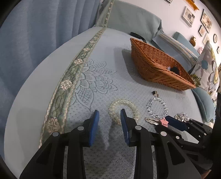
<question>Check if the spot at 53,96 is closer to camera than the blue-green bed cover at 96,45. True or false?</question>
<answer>true</answer>
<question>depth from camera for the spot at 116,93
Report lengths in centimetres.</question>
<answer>16.4 cm</answer>
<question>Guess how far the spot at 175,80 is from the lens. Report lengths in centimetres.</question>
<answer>19.3 cm</answer>
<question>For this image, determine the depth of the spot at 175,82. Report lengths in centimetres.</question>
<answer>20.7 cm</answer>
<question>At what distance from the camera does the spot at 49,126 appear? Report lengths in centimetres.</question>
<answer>9.6 cm</answer>
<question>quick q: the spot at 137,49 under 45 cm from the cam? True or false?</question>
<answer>true</answer>
